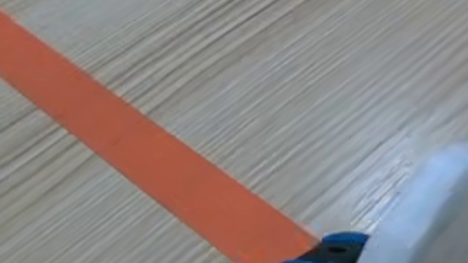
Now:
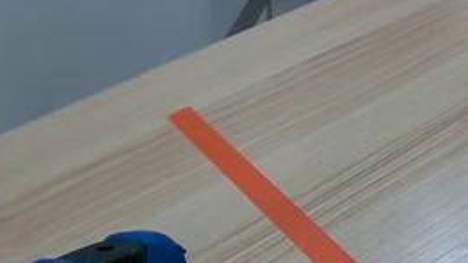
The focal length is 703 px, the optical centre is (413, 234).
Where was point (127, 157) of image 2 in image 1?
out of view
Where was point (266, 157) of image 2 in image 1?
[40, 4]
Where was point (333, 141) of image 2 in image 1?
out of view
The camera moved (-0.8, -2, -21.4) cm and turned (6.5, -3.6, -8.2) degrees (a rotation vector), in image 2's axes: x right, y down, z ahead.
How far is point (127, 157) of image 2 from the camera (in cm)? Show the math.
In image 1: out of view, so can't triangulate
Estimated depth ≈ 48.9 cm
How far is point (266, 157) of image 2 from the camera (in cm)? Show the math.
In image 1: (40, 4)
Lens distortion: too large to triangulate
Estimated depth ≈ 49.1 cm
